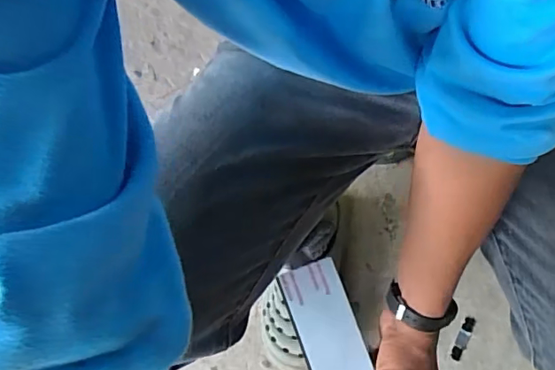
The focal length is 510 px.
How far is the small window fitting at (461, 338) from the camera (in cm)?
76.9
